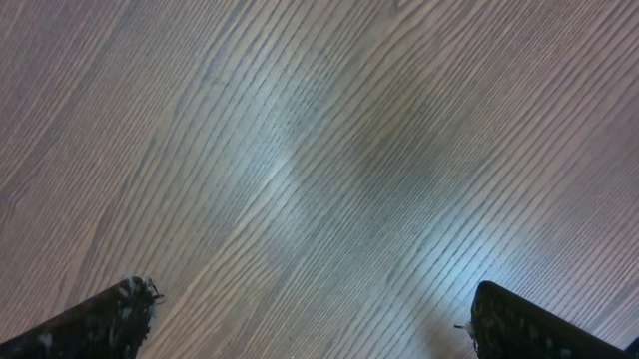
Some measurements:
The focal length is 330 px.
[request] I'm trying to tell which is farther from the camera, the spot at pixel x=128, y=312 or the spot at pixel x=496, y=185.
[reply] It would be the spot at pixel x=496, y=185.
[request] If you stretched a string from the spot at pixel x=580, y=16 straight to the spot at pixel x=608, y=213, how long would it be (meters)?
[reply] 0.20 m
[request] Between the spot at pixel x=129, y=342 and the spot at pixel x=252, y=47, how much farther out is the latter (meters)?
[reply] 0.23 m.
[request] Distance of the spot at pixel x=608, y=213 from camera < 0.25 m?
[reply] no
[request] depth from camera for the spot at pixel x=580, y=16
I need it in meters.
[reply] About 0.30 m from the camera.
